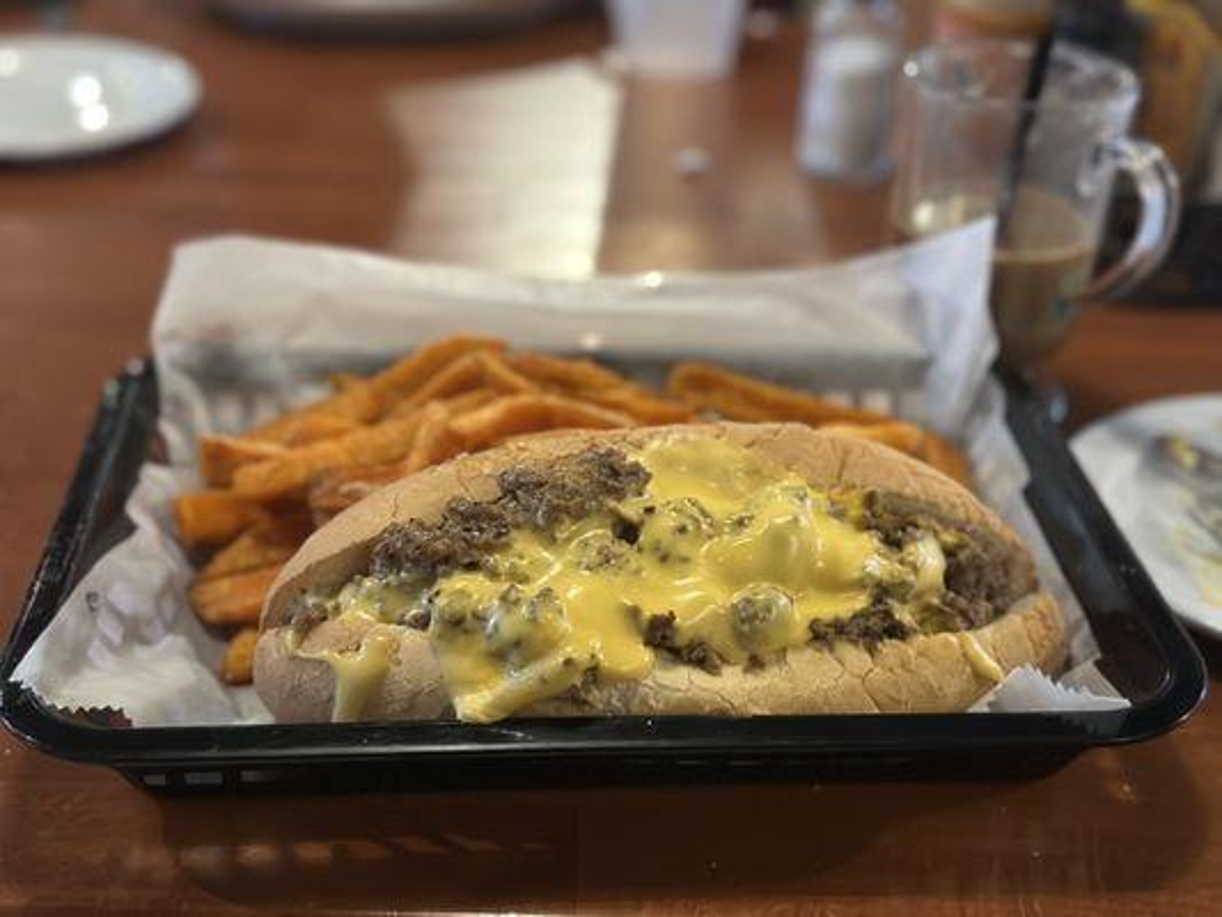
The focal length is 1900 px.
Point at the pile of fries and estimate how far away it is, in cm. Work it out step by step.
Pixel: (436, 432)
Opposite edges: (175, 507), (938, 439)
Apparent size = √((938 − 175)² + (507 − 439)²) = 766 px
Actual size ≈ 22.7 cm
Distance = focal length × actual size / apparent size = 1900 × 22.7 / 766 = 56.3 cm
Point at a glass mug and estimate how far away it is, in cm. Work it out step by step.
Pixel: (1048, 186)
Opposite edges: (952, 44), (1101, 296)
Apparent size = √((1101 − 952)² + (296 − 44)²) = 293 px
Actual size ≈ 9.9 cm
Distance = focal length × actual size / apparent size = 1900 × 9.9 / 293 = 64.2 cm
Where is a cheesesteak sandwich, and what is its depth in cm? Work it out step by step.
Pixel: (654, 583)
Opposite edges: (269, 604), (1032, 569)
Apparent size = √((1032 − 269)² + (604 − 569)²) = 764 px
Actual size ≈ 19.5 cm
Distance = focal length × actual size / apparent size = 1900 × 19.5 / 764 = 48.5 cm
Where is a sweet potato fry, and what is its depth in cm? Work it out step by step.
Pixel: (757, 397)
Opposite edges: (670, 381), (888, 420)
Apparent size = √((888 − 670)² + (420 − 381)²) = 221 px
Actual size ≈ 6.9 cm
Distance = focal length × actual size / apparent size = 1900 × 6.9 / 221 = 59.3 cm
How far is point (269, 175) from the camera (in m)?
0.825
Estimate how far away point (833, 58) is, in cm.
80.5
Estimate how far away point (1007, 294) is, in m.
0.630
